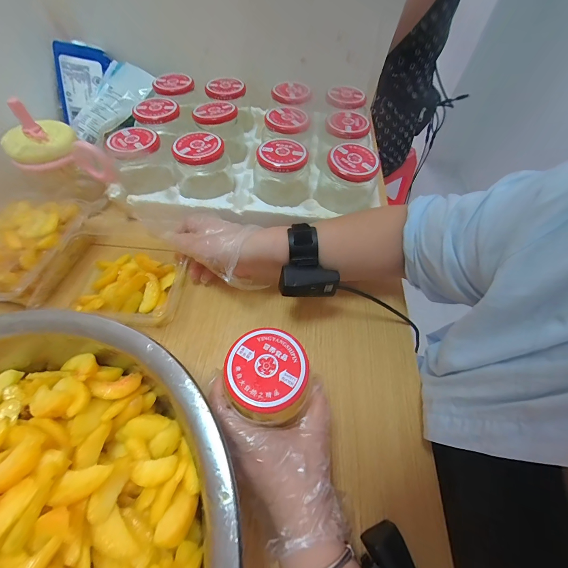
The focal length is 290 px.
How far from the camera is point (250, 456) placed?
0.240m

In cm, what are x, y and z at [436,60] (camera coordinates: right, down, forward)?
(42.5, -62.4, 80.3)

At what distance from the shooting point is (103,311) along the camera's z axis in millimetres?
370

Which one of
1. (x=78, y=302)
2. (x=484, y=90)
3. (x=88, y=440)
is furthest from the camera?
(x=484, y=90)

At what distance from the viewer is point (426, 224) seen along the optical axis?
1.007 feet

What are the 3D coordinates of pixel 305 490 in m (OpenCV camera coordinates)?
(0.017, 0.166, 0.232)

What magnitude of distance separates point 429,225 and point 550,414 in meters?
0.186

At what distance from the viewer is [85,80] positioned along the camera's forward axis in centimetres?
59.4

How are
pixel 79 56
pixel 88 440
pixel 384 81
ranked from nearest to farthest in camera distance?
1. pixel 88 440
2. pixel 79 56
3. pixel 384 81

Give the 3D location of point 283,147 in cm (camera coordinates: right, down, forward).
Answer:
(0.0, -19.0, 40.2)

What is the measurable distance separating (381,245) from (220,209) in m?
0.230

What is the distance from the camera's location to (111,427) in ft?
0.819

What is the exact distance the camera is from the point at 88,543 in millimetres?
199

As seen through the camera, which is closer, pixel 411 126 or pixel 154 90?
pixel 154 90

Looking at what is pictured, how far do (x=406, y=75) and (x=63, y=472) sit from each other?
104.1 cm

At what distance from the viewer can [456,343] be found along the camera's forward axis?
280 mm

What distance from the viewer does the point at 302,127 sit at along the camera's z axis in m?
0.448

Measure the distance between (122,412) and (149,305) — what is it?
6.47 inches

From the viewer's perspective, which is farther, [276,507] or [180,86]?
[180,86]

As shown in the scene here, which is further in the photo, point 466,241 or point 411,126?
point 411,126

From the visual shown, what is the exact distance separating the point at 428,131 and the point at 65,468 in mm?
1237

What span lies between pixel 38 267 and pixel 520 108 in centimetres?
150.9

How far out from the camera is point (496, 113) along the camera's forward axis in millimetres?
1019
